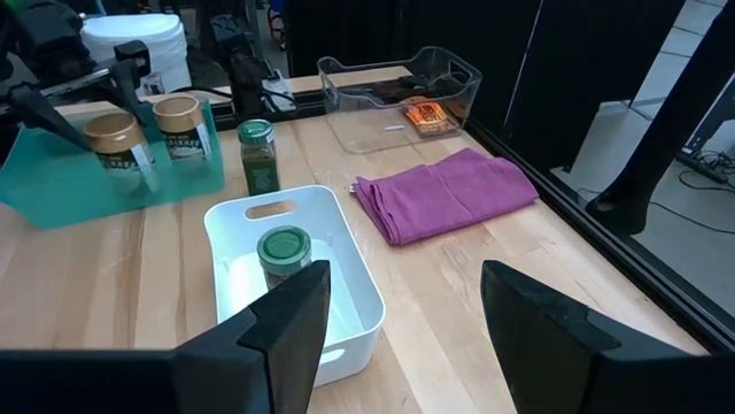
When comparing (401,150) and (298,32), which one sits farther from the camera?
(298,32)

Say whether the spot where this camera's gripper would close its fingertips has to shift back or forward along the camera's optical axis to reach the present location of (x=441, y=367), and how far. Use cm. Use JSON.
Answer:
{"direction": "forward", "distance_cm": 24.6}

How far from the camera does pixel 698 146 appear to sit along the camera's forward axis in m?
2.187

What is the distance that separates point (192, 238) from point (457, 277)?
12.97 inches

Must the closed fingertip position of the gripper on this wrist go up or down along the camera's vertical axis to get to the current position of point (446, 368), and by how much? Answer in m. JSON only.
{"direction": "down", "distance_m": 0.132}

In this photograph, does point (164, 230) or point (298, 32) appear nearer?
point (164, 230)

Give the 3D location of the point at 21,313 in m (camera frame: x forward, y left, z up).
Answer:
(0.381, 0.358, -0.106)

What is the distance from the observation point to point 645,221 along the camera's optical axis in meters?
1.729

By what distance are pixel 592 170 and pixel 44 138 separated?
231.0 centimetres

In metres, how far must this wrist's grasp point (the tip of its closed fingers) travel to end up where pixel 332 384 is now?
0.274

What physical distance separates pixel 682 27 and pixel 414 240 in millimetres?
4164

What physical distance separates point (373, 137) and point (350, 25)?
3.171ft

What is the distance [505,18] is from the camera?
137.4 cm

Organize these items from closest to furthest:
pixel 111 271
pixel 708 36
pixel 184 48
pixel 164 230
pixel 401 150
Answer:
pixel 111 271 < pixel 164 230 < pixel 401 150 < pixel 708 36 < pixel 184 48

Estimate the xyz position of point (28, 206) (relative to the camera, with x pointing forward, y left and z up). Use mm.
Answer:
(438, 404, 5)

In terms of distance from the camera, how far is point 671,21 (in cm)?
231.6

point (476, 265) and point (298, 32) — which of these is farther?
point (298, 32)

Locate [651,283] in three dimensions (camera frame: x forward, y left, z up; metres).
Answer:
(0.417, -0.319, -0.082)

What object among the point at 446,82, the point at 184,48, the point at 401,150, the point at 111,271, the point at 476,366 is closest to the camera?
the point at 476,366

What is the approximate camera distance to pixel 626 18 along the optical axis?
1.547 m

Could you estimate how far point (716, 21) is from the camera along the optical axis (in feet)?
4.186

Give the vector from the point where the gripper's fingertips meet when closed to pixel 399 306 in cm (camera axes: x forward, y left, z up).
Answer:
(29.5, -2.2, -8.5)

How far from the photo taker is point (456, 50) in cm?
141.8

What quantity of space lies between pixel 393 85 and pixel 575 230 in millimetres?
469

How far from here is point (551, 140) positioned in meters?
1.882

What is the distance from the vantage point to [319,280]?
90mm

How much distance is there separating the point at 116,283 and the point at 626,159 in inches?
99.64
